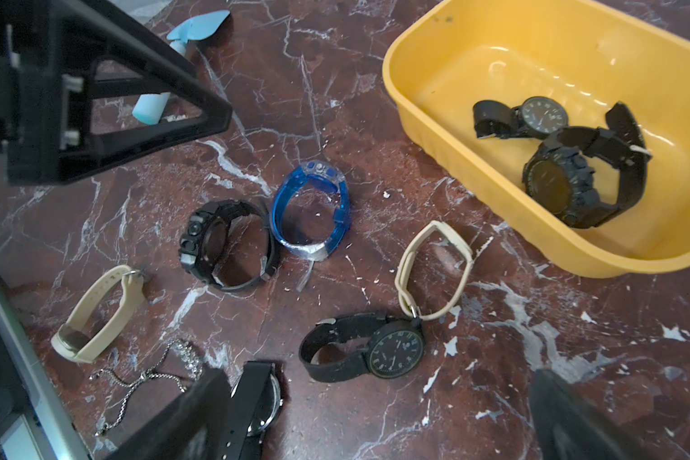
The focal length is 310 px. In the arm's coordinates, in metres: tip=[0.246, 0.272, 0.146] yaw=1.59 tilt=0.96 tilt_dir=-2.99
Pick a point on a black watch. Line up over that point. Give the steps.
Black watch: at (557, 173)
Spot straight below the gripper: (412, 382)
Offset right in the image ≈ 0.107 m
Offset up in the image ≈ 0.119 m
Image right, in the arm's axes = (cos(yaw), sin(yaw)) = (cos(1.59), sin(1.59)) = (-0.019, 1.000)
Image up, in the arm's axes = (-sin(yaw), cos(yaw)) = (-1.000, -0.019)
Move = offset right × image right + offset up × image up = 0.107 × (-0.019, 1.000) + 0.119 × (-1.000, -0.019) = (-0.121, 0.105) m
Goal = tip + move = (0.246, 0.272) + (-0.121, 0.105) = (0.125, 0.377) m
Distance to move = √((-0.121)² + 0.105²) = 0.160 m
Lined up already (within 0.02 m)? 0.160 ≥ 0.02, so no
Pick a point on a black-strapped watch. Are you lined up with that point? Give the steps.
Black-strapped watch: at (391, 354)
Spot straight below the gripper: (412, 382)
Offset right in the image ≈ -0.012 m
Offset up in the image ≈ 0.016 m
Image right, in the arm's axes = (cos(yaw), sin(yaw)) = (cos(1.59), sin(1.59)) = (-0.019, 1.000)
Image up, in the arm's axes = (-sin(yaw), cos(yaw)) = (-1.000, -0.019)
Move = offset right × image right + offset up × image up = -0.012 × (-0.019, 1.000) + 0.016 × (-1.000, -0.019) = (-0.016, -0.012) m
Goal = tip + move = (0.246, 0.272) + (-0.016, -0.012) = (0.230, 0.260) m
Distance to move = √((-0.016)² + (-0.012)²) = 0.02000 m
Lined up (within 0.02 m)? 0.02000 ≥ 0.02, so no
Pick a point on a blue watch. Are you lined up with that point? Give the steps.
Blue watch: at (319, 173)
Spot straight below the gripper: (412, 382)
Offset right in the image ≈ -0.069 m
Offset up in the image ≈ 0.144 m
Image right, in the arm's axes = (cos(yaw), sin(yaw)) = (cos(1.59), sin(1.59)) = (-0.019, 1.000)
Image up, in the arm's axes = (-sin(yaw), cos(yaw)) = (-1.000, -0.019)
Move = offset right × image right + offset up × image up = -0.069 × (-0.019, 1.000) + 0.144 × (-1.000, -0.019) = (-0.143, -0.072) m
Goal = tip + move = (0.246, 0.272) + (-0.143, -0.072) = (0.103, 0.200) m
Distance to move = √((-0.143)² + (-0.072)²) = 0.160 m
Lined up (within 0.02 m)? 0.160 ≥ 0.02, so no
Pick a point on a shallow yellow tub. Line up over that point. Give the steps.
Shallow yellow tub: at (515, 39)
Spot straight below the gripper: (412, 382)
Offset right in the image ≈ 0.114 m
Offset up in the image ≈ 0.280 m
Image right, in the arm's axes = (cos(yaw), sin(yaw)) = (cos(1.59), sin(1.59)) = (-0.019, 1.000)
Image up, in the arm's axes = (-sin(yaw), cos(yaw)) = (-1.000, -0.019)
Move = offset right × image right + offset up × image up = 0.114 × (-0.019, 1.000) + 0.280 × (-1.000, -0.019) = (-0.282, 0.109) m
Goal = tip + move = (0.246, 0.272) + (-0.282, 0.109) = (-0.036, 0.381) m
Distance to move = √((-0.282)² + 0.109²) = 0.302 m
Lined up already (within 0.02 m)? 0.302 ≥ 0.02, so no
